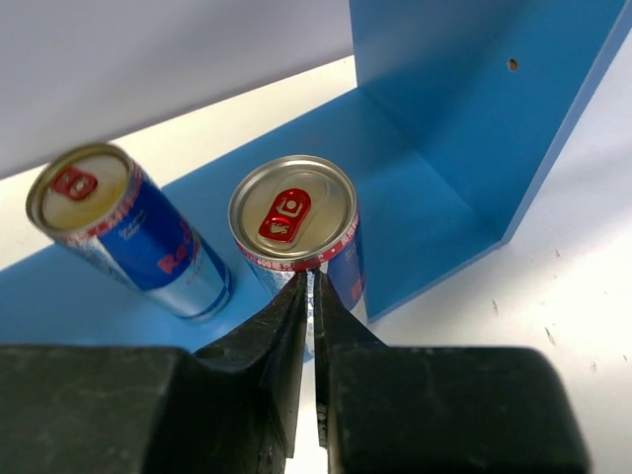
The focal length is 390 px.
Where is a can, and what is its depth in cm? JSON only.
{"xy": [93, 199], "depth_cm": 17.5}
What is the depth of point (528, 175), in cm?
21.1
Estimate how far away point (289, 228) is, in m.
0.15
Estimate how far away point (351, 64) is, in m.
0.41
